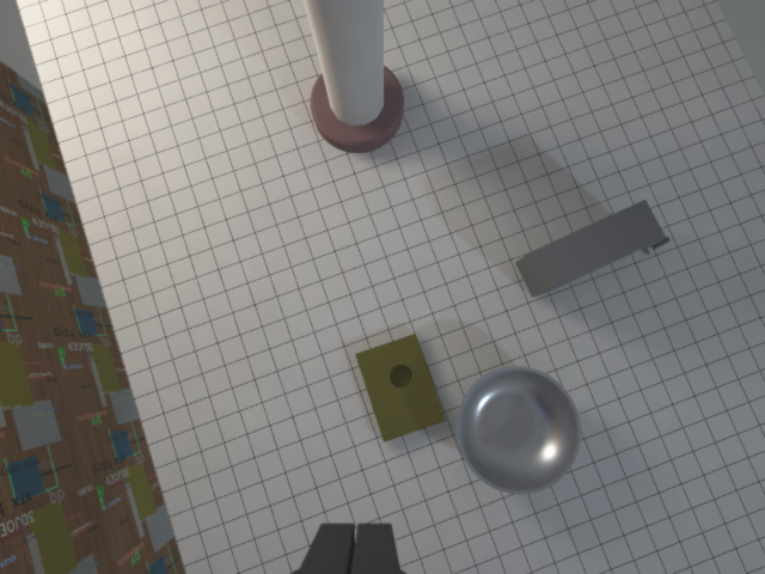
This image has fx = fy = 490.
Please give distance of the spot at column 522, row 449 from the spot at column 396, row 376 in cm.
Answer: about 13.0 centimeters
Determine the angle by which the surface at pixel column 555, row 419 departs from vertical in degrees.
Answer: about 44°
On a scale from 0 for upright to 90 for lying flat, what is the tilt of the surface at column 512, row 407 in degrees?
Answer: about 90°
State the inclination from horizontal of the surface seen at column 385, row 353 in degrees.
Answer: about 0°
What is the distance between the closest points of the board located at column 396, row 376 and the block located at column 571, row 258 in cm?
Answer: about 11.4 centimeters
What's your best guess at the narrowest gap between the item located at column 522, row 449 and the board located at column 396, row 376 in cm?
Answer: about 1.5 centimeters
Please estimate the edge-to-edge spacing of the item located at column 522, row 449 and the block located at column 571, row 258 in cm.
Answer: about 6.5 centimeters
